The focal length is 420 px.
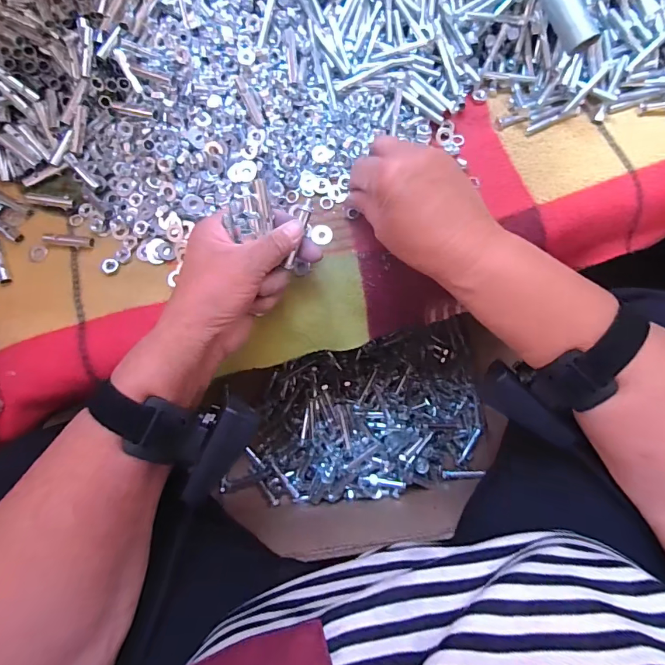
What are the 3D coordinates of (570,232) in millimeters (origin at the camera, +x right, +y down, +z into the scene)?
(214, -92, 368)

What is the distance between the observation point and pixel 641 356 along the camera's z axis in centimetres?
26.2

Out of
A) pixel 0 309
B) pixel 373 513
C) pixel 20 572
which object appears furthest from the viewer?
pixel 373 513

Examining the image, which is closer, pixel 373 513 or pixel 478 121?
pixel 478 121

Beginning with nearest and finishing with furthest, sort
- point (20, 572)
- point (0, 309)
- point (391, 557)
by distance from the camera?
point (20, 572)
point (391, 557)
point (0, 309)

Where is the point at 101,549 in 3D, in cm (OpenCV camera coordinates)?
(-13.4, 12.2, 26.2)

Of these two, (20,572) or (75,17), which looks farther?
(75,17)

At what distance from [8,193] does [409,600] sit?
47.2 cm

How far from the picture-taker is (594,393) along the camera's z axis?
273 millimetres

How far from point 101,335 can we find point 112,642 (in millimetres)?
211

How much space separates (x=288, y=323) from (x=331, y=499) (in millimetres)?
281

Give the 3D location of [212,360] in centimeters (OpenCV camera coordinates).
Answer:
(-8.4, 1.6, 29.7)

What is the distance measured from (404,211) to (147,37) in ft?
0.946

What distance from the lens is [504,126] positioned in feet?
1.208

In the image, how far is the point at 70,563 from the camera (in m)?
0.254

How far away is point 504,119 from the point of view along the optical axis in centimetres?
36.9

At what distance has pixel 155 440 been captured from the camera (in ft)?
0.890

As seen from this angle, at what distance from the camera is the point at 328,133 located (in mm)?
358

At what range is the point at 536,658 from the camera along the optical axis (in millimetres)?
226

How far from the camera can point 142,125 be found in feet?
1.150

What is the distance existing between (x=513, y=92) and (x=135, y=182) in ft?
1.205

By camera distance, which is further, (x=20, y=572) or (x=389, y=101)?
(x=389, y=101)

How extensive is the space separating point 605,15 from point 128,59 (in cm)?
43.5
